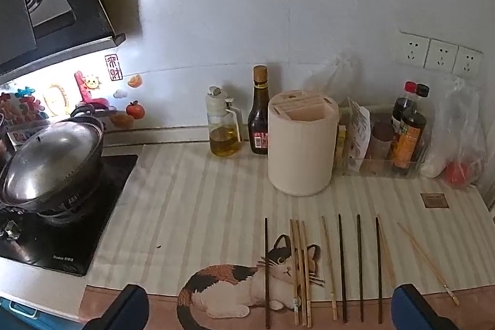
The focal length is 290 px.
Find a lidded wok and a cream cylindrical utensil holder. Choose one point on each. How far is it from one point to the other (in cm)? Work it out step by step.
Lidded wok: at (51, 168), depth: about 53.1 cm
Cream cylindrical utensil holder: at (301, 149), depth: about 57.5 cm
Offset in the image plane: about 56.8 cm
Depth offset = 57.5 - 53.1 = 4.4 cm
Total distance = sqrt(offset in the image plane^2 + depth offset^2) = sqrt(56.8^2 + 4.4^2) = 57.0 cm
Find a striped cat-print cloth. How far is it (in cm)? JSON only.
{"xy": [182, 211], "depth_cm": 65.4}
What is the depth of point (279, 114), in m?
0.552
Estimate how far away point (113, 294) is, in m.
0.509
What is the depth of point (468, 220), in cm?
62.2
